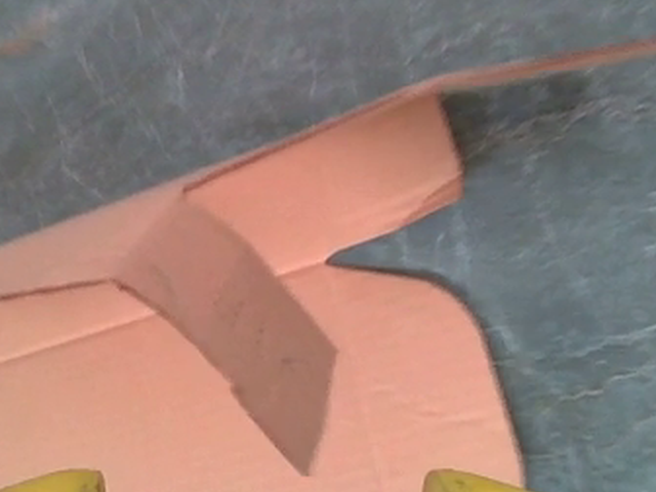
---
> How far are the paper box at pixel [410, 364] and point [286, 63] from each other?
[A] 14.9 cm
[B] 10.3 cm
B
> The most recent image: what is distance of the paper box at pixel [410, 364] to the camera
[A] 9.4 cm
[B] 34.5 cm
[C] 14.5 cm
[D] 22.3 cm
D
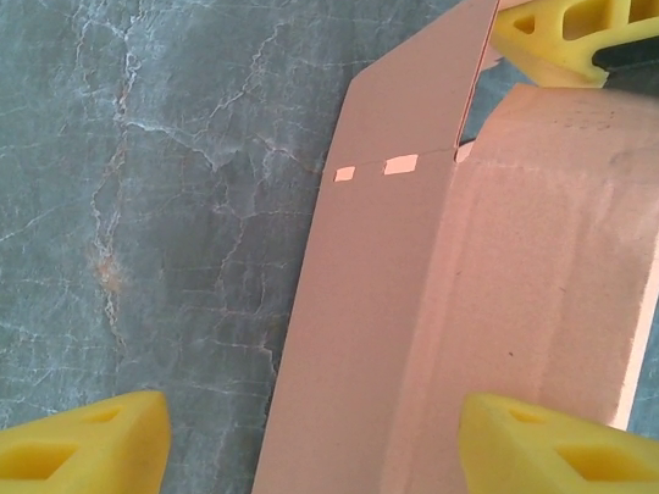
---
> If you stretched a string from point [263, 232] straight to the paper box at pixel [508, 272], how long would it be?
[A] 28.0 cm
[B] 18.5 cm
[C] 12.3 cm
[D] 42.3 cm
C
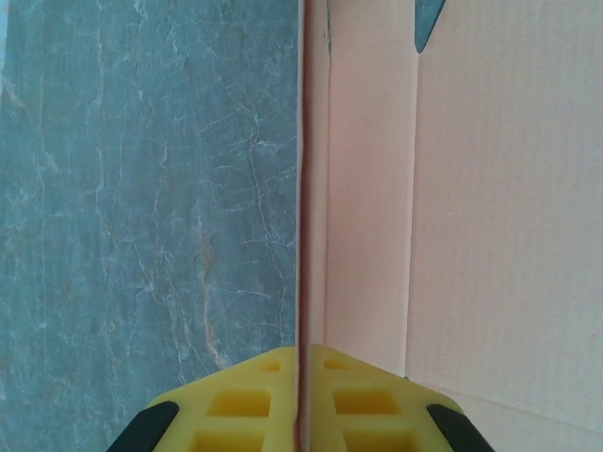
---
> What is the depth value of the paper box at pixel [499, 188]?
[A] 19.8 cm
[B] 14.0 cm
B
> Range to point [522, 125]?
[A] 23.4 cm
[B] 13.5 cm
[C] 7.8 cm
B
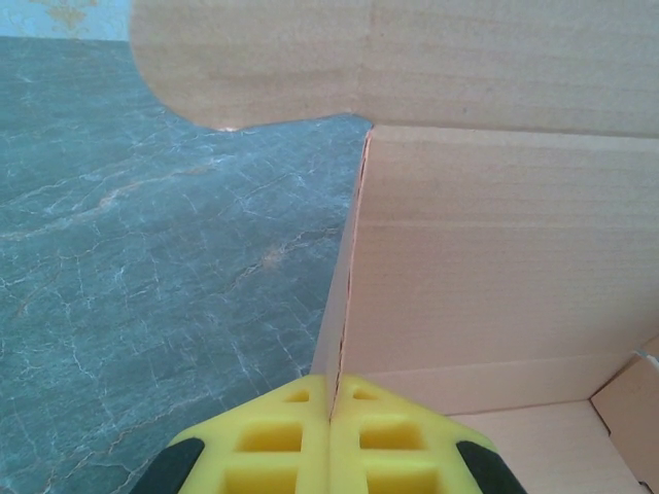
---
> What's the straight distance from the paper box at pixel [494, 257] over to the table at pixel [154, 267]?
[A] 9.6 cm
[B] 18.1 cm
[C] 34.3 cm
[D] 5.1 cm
B
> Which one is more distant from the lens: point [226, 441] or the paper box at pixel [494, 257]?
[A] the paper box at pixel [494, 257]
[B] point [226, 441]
A
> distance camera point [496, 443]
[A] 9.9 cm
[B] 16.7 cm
B
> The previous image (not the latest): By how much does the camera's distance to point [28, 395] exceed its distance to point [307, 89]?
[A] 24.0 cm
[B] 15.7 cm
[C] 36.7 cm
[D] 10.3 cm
B
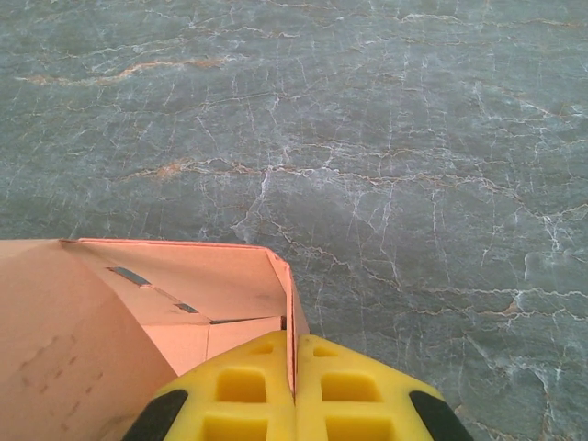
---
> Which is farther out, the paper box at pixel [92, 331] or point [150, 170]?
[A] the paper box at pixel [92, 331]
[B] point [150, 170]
B
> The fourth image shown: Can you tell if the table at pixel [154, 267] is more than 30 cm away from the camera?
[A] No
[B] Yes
A
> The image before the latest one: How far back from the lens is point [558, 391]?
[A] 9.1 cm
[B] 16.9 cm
B
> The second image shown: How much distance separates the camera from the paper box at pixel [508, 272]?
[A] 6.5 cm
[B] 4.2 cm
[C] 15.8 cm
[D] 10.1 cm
D
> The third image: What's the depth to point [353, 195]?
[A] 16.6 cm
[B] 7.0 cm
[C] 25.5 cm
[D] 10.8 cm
A
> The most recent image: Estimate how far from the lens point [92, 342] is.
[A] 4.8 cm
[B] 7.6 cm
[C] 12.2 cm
B
